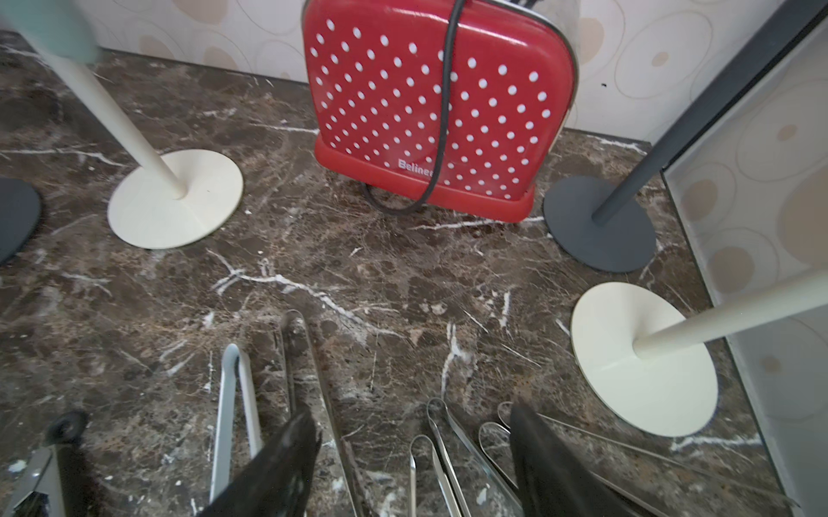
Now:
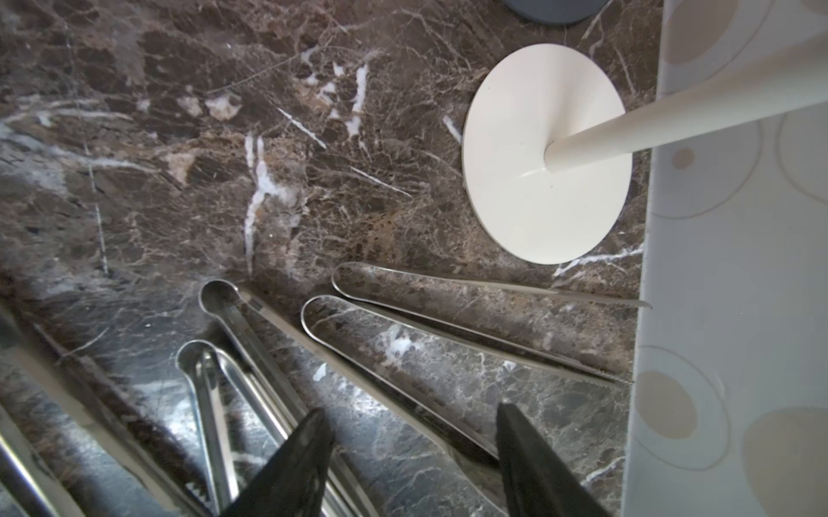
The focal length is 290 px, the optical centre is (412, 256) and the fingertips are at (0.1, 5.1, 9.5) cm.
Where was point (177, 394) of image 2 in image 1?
[388, 486]
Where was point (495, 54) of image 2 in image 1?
[582, 287]
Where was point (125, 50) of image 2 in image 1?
[402, 284]
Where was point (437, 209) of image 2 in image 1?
[559, 377]
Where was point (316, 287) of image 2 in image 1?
[481, 421]
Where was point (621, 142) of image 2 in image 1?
[691, 335]
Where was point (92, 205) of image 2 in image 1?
[374, 351]
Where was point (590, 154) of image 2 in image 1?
[668, 345]
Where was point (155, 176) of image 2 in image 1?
[403, 340]
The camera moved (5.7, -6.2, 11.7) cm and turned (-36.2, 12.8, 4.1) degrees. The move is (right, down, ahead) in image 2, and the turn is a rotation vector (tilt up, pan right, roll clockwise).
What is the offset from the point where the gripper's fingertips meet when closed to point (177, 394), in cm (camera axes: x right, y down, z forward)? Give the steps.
Same point in image 1: (388, 486)
Lens distortion: small
With the camera's turn undone = (388, 486) rotated by (36.2, -12.8, -4.1) degrees = (339, 273)
Parallax in x = 339 − 177 = 162 px
Pixels from centre = 339 − 412 = -73 px
Depth = (focal length × move right − pixels from centre × move ahead) / parallax = (290 × 5.7 − (-73) × 11.7) / 162 = (1653 − (-854.1)) / 162 = 2507.1 / 162 = 15.5 cm
Right of the camera ≈ -12.7 cm
Down from the camera ≈ 6.9 cm
From the fingertips = (right, down, depth) − fingertips = (-12.7, 6.9, 15.5) − (0.1, 5.1, 9.5) = (-12.8, 1.8, 6.0) cm
Between the fingers? no
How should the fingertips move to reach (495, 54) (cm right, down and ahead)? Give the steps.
Same point in image 1: (582, 287)
Lens distortion: small, but non-square pixels can throw off triangulation
Estimated depth ≈ 19.0 cm
Right of the camera ≈ 5.4 cm
Down from the camera ≈ -12.4 cm
From the fingertips = (right, down, depth) − fingertips = (5.4, -12.4, 19.0) − (0.1, 5.1, 9.5) = (5.3, -17.5, 9.5) cm
Between the fingers? no
